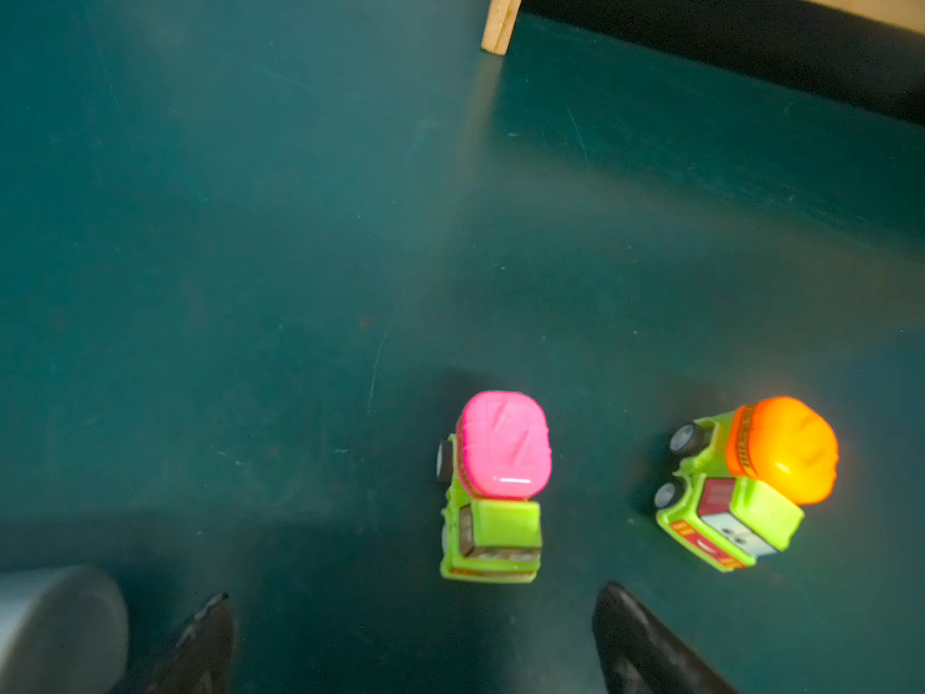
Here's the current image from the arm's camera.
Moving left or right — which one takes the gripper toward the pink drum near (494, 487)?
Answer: Right
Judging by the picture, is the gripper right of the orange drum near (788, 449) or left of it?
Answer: Left
